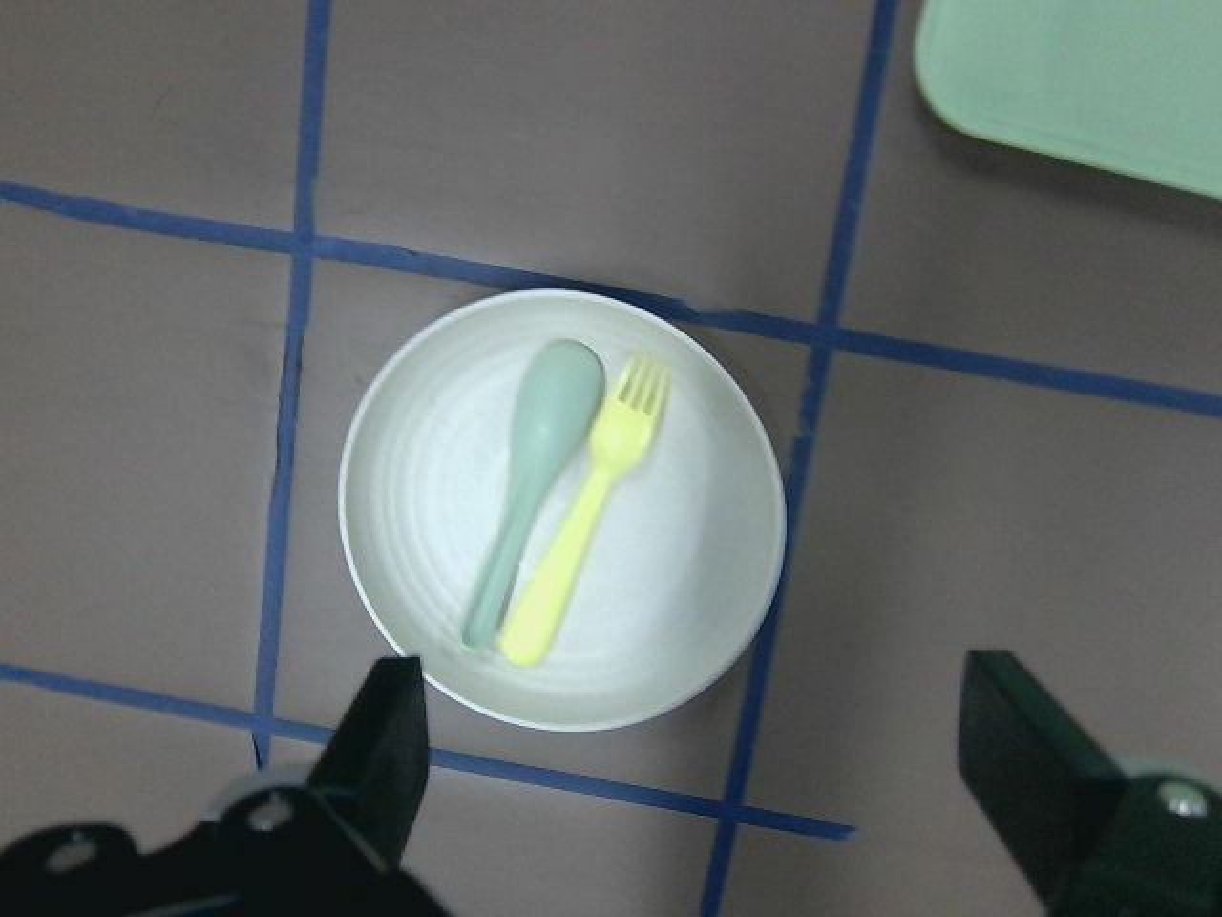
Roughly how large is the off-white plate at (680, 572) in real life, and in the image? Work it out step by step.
Actual size ≈ 19.9 cm
Edge pixels: (340, 511), (783, 511)
Size in the image = 783 − 340 = 443 px
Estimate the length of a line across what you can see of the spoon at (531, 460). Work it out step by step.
Actual size ≈ 14.3 cm
Edge pixels: (464, 622), (581, 344)
Size in the image = √((581 − 464)² + (622 − 344)²) = 302 px
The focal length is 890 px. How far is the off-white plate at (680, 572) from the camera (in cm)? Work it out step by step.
Distance = focal length × actual size / size in the image = 890 × 19.9 / 443 = 40.0 cm
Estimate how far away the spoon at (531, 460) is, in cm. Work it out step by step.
Distance = focal length × actual size / size in the image = 890 × 14.3 / 302 = 42.1 cm
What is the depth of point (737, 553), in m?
0.421
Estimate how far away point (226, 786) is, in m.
0.456
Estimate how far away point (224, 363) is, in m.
0.413
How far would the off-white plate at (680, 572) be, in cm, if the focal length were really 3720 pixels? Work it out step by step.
Distance = focal length × actual size / size in the image = 3720 × 19.9 / 443 = 167.1 cm
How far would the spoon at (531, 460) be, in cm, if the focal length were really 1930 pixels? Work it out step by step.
Distance = focal length × actual size / size in the image = 1930 × 14.3 / 302 = 91.4 cm
